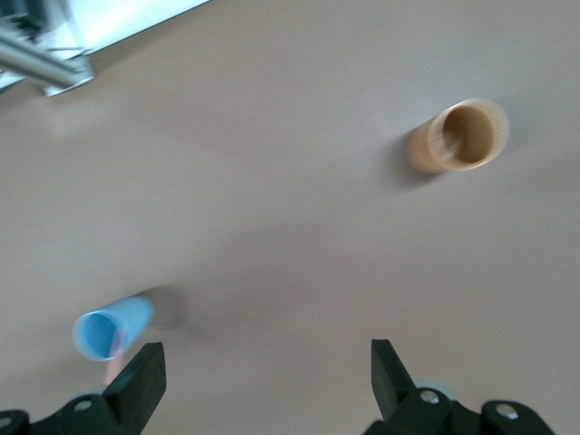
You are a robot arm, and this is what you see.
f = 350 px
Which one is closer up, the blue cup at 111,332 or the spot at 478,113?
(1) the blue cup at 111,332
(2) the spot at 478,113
(2)
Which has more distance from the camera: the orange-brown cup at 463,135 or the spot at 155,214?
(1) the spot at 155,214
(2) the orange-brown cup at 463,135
(1)
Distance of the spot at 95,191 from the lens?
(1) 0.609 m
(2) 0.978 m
(1)
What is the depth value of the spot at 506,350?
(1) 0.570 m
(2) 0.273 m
(1)
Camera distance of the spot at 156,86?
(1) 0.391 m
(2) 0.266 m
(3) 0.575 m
(3)
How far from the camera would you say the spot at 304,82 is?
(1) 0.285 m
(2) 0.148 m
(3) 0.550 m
(3)
